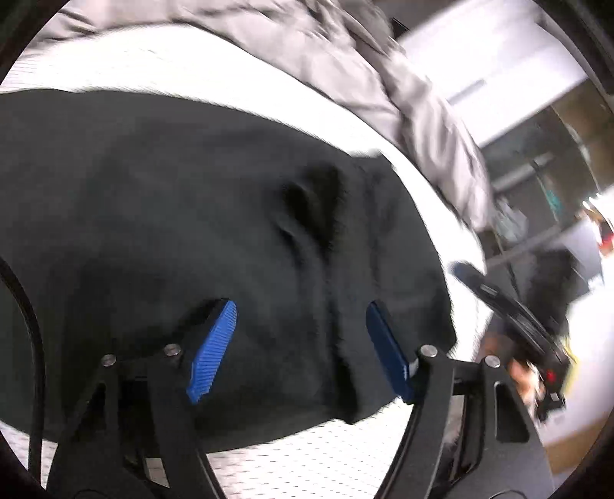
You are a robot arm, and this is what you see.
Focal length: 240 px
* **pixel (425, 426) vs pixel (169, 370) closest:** Pixel (425, 426)
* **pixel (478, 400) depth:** 4.9 cm
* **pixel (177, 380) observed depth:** 6.1 cm
